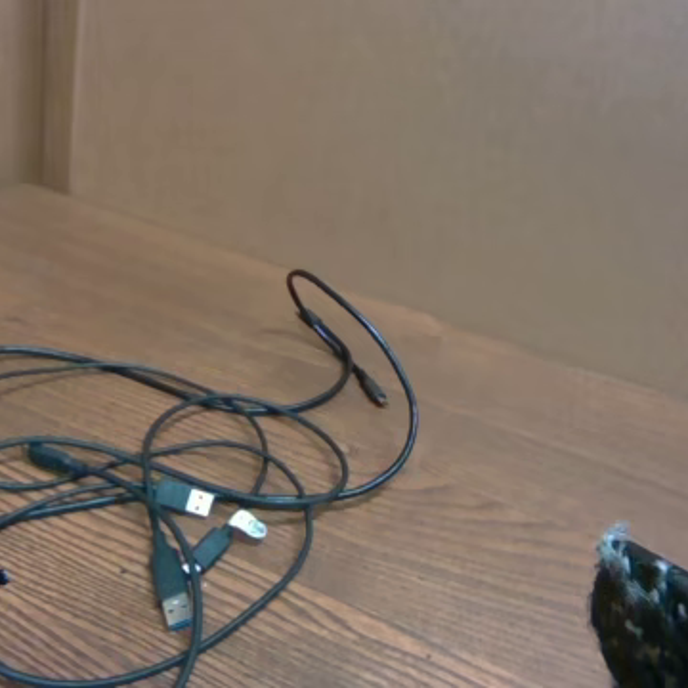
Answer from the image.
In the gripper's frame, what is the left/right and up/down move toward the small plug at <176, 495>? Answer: Aligning the claw with the small plug at <176, 495> in the tool frame takes 6.5 centimetres to the left and 14.6 centimetres down.
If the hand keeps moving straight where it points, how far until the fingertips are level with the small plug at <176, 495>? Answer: The remaining forward travel before the fingers are even with the small plug at <176, 495> is 19.1 centimetres.
